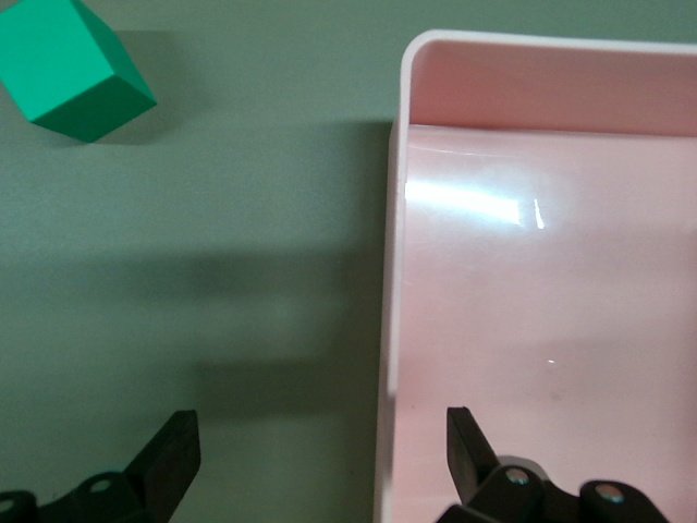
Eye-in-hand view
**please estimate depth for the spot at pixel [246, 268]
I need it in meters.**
That's 0.259 meters.

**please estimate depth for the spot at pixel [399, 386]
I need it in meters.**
That's 0.267 meters.

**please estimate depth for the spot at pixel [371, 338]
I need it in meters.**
That's 0.266 meters.

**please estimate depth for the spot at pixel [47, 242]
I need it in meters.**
That's 0.253 meters.

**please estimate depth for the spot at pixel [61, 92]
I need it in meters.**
That's 0.202 meters.

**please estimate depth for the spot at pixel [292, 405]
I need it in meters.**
That's 0.267 meters.

